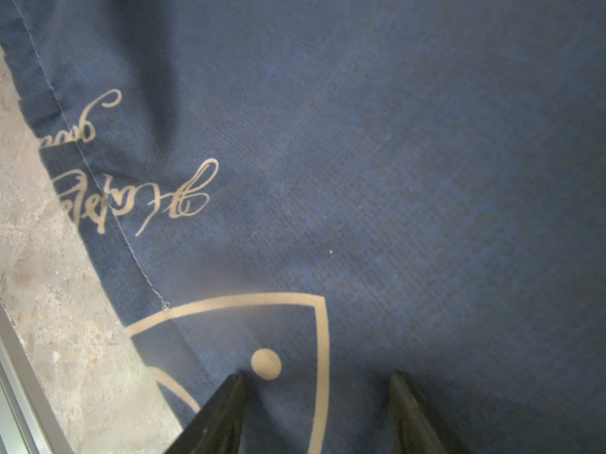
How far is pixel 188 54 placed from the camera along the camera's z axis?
13.2 centimetres

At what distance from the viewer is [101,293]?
0.174m

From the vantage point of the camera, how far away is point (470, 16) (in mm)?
88

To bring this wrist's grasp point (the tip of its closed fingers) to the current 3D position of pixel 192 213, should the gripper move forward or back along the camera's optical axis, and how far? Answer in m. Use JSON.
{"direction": "forward", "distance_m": 0.023}

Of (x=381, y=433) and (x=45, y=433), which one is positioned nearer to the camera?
(x=381, y=433)

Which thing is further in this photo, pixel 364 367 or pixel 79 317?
pixel 79 317

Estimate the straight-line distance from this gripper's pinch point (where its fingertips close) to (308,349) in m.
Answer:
0.012

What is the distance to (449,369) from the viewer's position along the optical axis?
0.084m

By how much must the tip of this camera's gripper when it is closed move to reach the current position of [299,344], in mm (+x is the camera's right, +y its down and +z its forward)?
(-8, -9, 10)

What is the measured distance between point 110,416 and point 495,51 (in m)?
0.254

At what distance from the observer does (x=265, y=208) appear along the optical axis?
0.104 metres

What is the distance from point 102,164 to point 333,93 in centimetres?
13.0

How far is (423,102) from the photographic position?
91 millimetres

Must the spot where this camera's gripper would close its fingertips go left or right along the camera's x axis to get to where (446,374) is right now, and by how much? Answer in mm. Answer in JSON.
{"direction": "right", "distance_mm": 44}

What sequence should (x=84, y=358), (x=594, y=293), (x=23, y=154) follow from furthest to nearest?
(x=23, y=154), (x=84, y=358), (x=594, y=293)

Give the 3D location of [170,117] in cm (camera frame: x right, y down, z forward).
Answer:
(-6.3, -4.9, 12.9)

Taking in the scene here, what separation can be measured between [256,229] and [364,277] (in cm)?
4.6

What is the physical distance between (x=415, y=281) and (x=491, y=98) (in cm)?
6.5

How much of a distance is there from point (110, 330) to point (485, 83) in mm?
228

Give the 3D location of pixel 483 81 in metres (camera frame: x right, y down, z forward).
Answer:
(0.063, -0.047, 0.086)

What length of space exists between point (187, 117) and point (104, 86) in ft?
0.196

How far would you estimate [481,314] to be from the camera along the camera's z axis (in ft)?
0.271

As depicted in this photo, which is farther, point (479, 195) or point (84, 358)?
point (84, 358)

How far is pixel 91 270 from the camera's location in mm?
182

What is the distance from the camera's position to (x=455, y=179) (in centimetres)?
8.6

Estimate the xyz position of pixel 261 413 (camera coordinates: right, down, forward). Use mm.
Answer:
(-17, 72, 105)

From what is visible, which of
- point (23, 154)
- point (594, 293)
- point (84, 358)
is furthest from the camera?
point (23, 154)
